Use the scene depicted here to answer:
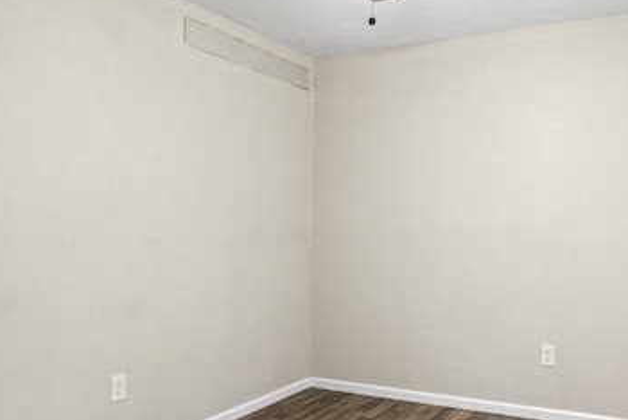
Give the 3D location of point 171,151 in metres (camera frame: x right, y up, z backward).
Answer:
(-0.74, 0.31, -3.42)

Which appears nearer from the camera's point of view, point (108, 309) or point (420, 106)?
point (108, 309)

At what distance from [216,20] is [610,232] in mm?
2613

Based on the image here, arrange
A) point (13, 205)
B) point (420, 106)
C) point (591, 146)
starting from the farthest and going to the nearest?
point (420, 106) > point (591, 146) > point (13, 205)

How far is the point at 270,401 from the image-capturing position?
13.4 ft

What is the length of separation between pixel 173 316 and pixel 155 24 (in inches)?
60.3

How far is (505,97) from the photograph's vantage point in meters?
3.72

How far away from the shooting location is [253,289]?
396 cm

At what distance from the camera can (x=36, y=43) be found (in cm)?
282

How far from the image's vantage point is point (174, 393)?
342 cm

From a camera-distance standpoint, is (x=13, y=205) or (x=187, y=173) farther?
(x=187, y=173)

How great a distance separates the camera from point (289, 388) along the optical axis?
14.0ft

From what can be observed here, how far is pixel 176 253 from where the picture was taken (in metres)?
3.43

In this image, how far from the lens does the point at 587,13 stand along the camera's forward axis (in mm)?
3333

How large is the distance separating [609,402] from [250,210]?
245 centimetres

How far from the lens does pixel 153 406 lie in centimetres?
330

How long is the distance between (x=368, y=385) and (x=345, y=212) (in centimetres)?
121

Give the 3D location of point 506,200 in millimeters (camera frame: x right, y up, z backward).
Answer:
(1212, 61, -3712)

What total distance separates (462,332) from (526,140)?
4.25ft

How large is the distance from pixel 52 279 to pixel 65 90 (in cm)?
83

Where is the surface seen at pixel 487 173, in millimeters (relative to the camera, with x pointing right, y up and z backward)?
(1106, 234, -3786)

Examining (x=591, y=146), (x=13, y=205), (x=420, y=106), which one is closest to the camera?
(x=13, y=205)

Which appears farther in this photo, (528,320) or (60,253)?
(528,320)
